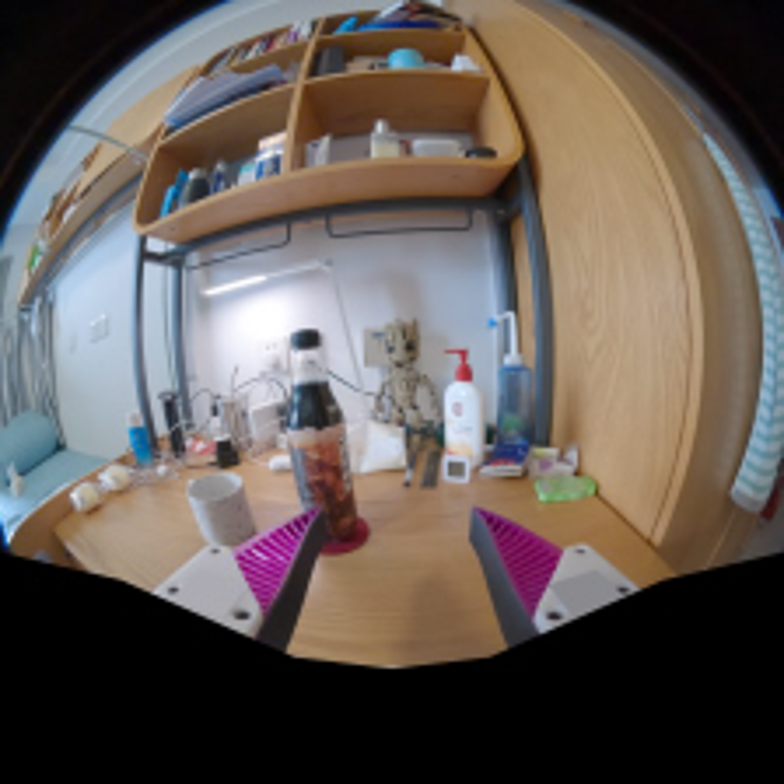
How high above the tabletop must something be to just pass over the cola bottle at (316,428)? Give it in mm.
233

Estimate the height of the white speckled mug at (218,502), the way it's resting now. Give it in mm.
70

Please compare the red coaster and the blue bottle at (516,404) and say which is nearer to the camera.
red coaster

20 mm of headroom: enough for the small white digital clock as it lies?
no

